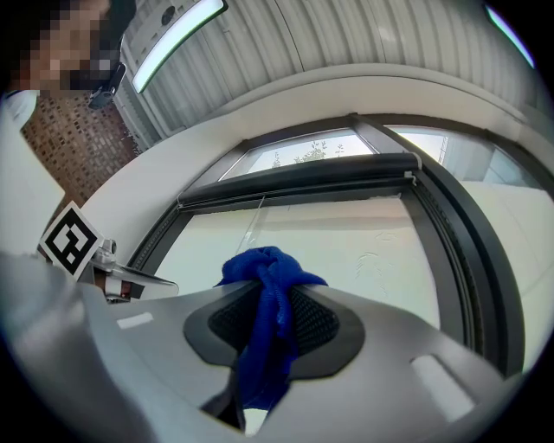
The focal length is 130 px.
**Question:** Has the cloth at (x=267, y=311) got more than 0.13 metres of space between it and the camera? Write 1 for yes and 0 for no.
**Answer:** 0

